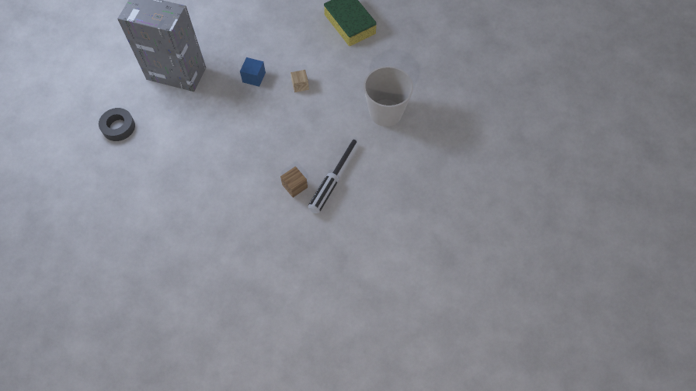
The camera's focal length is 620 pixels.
**Question:** What distance separates the cube at (300, 81) from the block at (252, 71)? Reply in plain English.
**Answer:** The block at (252, 71) lies at a distance from the cube at (300, 81) of about 9.0 centimetres.

**Question:** Depth estimate for the cube at (300, 81), please. Reply in plain English.
**Answer:** The camera is separated from the cube at (300, 81) by 114.5 centimetres.

**Question:** Tell me how far into the scene the point at (353, 4) sits, measured from the camera. Reply in plain English.
**Answer:** In this image, the depth of the point at (353, 4) is roughly 122.3 centimetres.

**Question:** Which is further off, the point at (582, 33) or the box at (163, 42)? Reply in plain English.
**Answer:** Between the point at (582, 33) and the box at (163, 42), the more distant from the lens is the point at (582, 33).

**Question:** If you stretched a string from the box at (163, 42) straight to the point at (353, 4), how long would it be? Reply in plain English.
**Answer:** The estimated distance from the point at (353, 4) to the box at (163, 42) is 38.7 centimetres.

**Question:** Estimate the camera's range to the block at (252, 71). Reply in plain English.
**Answer:** The distance between the lens and the block at (252, 71) is 114.7 centimetres.

**Question:** How far does the point at (238, 254) lie from the point of view of this shot? Reply in plain English.
**Answer:** The camera is separated from the point at (238, 254) by 102.3 centimetres.

